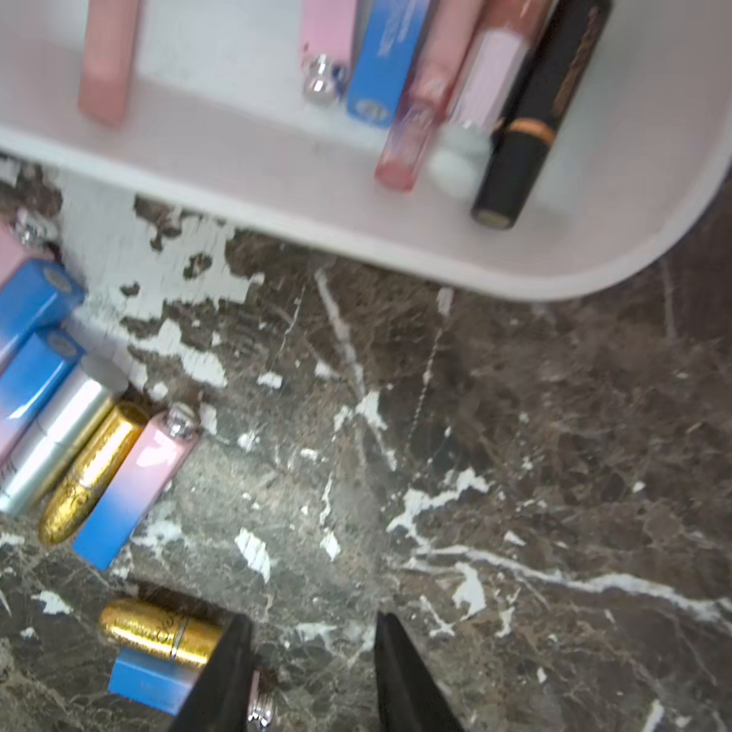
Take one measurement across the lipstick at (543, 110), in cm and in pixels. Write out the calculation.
Actual size ≈ 1.8 cm
Edges: (517, 99), (562, 119)
Size in pixels = √((562 - 517)² + (119 - 99)²) = 49 px
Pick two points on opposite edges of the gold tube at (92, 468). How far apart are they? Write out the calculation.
Actual size ≈ 7.4 cm
Edges: (46, 543), (134, 404)
Size in pixels = √((134 - 46)² + (543 - 404)²) = 165 px
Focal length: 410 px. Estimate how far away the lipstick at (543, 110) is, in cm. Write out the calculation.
Distance from the camera = focal length · actual size / size in pixels = 410 · 1.8 / 49 = 15.1 cm
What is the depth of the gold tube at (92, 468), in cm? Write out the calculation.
Distance from the camera = focal length · actual size / size in pixels = 410 · 7.4 / 165 = 18.4 cm
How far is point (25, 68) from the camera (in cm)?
15.6
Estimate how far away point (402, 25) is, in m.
0.148
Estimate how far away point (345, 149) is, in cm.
17.3
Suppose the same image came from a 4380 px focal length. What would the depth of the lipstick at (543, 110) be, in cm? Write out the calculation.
Distance from the camera = focal length · actual size / size in pixels = 4380 · 1.8 / 49 = 160.9 cm
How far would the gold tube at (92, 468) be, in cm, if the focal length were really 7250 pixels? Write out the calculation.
Distance from the camera = focal length · actual size / size in pixels = 7250 · 7.4 / 165 = 325.2 cm
